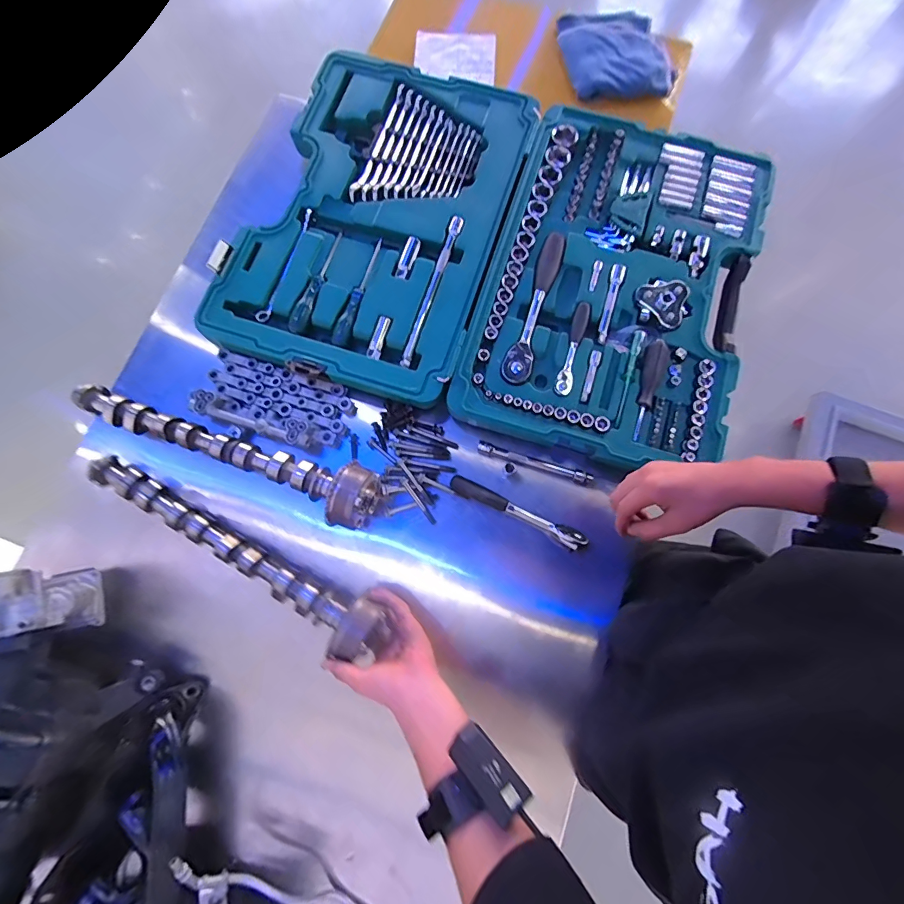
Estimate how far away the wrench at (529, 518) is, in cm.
58.6
